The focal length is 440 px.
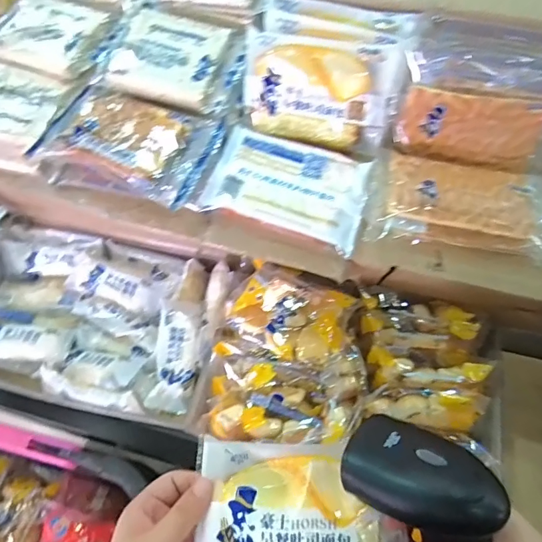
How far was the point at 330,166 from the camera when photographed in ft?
1.359

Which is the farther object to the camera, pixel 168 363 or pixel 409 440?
pixel 168 363

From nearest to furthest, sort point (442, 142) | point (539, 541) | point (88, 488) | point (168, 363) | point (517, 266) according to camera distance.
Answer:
point (539, 541)
point (517, 266)
point (442, 142)
point (168, 363)
point (88, 488)

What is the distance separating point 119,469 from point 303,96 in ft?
1.411

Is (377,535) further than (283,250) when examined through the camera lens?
No

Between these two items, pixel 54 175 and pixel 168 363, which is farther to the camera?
pixel 168 363

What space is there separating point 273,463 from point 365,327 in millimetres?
209

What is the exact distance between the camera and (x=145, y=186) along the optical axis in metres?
0.395

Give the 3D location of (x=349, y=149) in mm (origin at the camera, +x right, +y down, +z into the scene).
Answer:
(79, -122, 441)

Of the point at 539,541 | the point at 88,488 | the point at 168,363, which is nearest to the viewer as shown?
the point at 539,541

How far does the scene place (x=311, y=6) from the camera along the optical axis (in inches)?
16.58

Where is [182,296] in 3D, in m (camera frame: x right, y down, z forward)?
(-0.102, 0.030, 0.506)

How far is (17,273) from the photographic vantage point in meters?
0.548

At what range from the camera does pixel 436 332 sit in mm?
474

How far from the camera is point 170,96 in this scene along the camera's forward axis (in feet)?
1.411

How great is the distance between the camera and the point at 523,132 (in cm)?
43.1

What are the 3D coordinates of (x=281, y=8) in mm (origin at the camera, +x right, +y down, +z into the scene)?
(10, -254, 424)

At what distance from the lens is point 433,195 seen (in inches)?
15.08

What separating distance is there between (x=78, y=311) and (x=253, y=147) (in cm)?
28.2

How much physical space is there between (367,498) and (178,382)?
0.866 ft

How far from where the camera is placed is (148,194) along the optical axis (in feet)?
1.299

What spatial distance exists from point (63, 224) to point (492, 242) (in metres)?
0.470

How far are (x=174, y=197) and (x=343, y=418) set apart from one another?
0.270 meters
